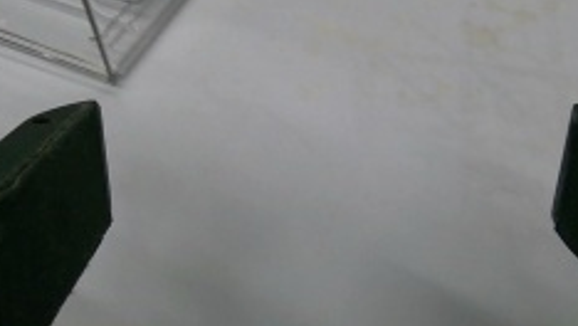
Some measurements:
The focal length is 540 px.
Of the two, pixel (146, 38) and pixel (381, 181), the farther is pixel (146, 38).
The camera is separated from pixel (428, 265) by 12.6 centimeters.
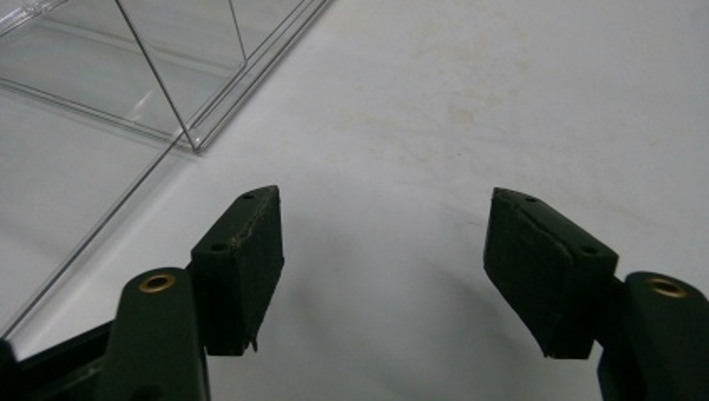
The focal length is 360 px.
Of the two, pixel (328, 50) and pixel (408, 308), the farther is pixel (328, 50).
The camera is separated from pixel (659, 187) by 13.9 centimeters.
